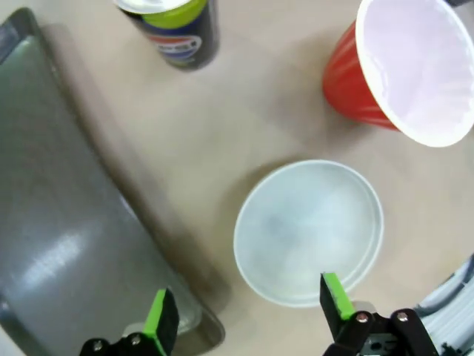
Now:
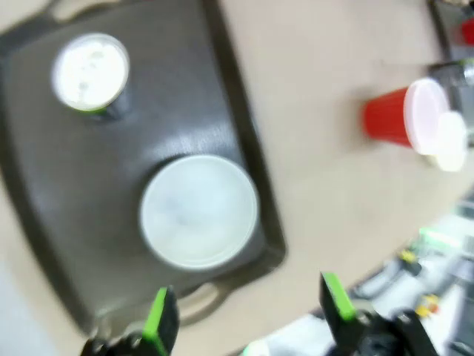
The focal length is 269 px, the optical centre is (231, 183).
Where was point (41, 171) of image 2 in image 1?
out of view
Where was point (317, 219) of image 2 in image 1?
[297, 260]
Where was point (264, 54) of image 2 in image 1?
[119, 38]
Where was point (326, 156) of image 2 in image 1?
[289, 159]
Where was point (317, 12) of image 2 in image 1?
out of view
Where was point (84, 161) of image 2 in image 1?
out of view
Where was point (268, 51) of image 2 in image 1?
[126, 30]
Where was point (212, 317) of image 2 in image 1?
out of view
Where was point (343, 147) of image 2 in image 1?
[323, 133]
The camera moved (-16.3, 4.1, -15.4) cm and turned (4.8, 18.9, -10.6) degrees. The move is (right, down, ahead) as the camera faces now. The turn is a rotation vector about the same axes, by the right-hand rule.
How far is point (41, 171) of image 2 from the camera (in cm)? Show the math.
Match in image 1: out of view, so can't triangulate
Depth ≈ 23.4 cm
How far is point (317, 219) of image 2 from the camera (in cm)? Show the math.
Match in image 1: (297, 260)
Lens distortion: small
Without the rotation = (297, 260) rotated by (-4.8, -18.9, 10.6) degrees = (190, 286)
Shift in x = 190 - 317 = -127 px
Pixels from centre = 190 - 231 = -41 px
Depth = (focal length * move right - pixels from centre * move ahead) / shift = (269 * (-16.3) - (-41) * (-15.4)) / (-127) = (-4384.7 - 631.4) / (-127) = -5016.1 / (-127) = 39.5 cm
